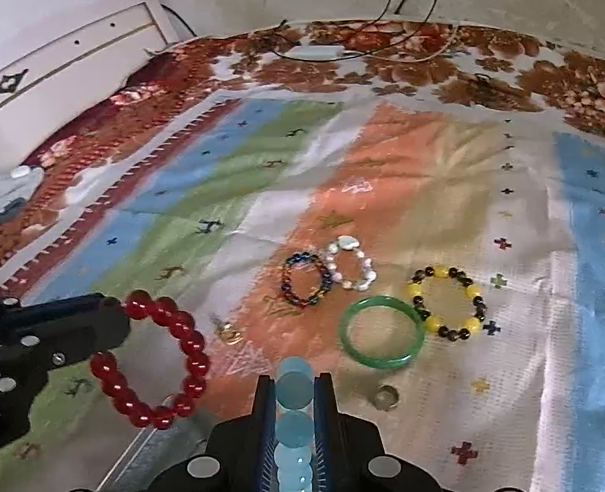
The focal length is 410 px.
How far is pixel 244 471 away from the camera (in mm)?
75

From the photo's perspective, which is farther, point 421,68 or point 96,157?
point 421,68

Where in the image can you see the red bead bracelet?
(156, 367)

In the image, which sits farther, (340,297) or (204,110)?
(204,110)

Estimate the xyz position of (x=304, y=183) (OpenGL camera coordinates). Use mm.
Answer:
(3, 83, -537)

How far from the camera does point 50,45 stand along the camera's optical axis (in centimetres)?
87.1

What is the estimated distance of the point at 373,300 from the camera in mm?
365

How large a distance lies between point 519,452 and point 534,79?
777 millimetres

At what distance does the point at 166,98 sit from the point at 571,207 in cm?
86.3

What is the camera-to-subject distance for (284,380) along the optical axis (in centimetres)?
11.8

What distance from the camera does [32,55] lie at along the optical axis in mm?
833

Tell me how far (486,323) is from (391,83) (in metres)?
0.621

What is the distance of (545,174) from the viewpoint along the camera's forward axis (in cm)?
49.2

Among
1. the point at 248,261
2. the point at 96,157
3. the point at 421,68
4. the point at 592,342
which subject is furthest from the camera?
the point at 421,68

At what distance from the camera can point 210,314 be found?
0.380 metres

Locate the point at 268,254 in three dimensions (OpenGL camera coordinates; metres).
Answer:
(-0.037, -0.009, -0.442)

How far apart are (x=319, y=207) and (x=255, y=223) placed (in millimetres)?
79

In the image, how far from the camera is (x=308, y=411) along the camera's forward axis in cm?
11.7
